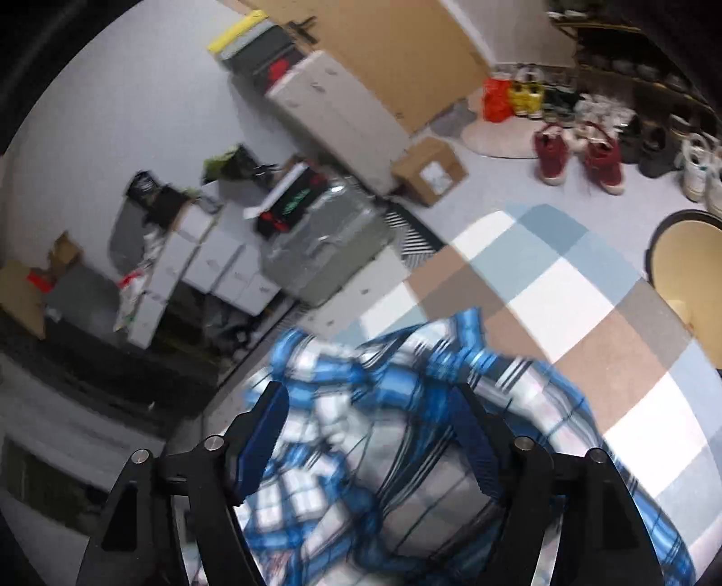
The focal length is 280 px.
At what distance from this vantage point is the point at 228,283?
1.19 meters

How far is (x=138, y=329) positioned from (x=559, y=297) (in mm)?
1668

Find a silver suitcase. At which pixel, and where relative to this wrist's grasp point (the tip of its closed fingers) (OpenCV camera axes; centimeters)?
[325, 252], offset (-15.8, -24.9, 82.8)

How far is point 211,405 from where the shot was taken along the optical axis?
5.079 feet

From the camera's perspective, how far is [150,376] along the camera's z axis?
1312mm

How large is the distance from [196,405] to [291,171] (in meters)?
1.71

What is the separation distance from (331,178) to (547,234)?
856mm

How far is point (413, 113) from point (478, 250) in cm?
154.9

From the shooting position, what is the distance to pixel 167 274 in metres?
1.03

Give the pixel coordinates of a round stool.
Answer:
(686, 257)

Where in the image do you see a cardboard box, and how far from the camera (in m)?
[429, 171], 0.878 m

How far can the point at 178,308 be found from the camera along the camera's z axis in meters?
1.56

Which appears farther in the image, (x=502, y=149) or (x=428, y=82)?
(x=428, y=82)

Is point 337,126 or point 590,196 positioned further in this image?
point 337,126

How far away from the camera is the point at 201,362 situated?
1.58 meters

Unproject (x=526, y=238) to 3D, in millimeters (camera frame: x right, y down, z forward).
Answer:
(131, -62, 199)

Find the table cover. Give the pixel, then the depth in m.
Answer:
[563, 315], 0.155 m

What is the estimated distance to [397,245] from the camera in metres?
0.99

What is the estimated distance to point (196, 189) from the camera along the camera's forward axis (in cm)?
116.7

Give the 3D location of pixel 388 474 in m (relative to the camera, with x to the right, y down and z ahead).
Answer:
(0.014, 0.123, 0.185)

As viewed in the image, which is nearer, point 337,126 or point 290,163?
point 337,126
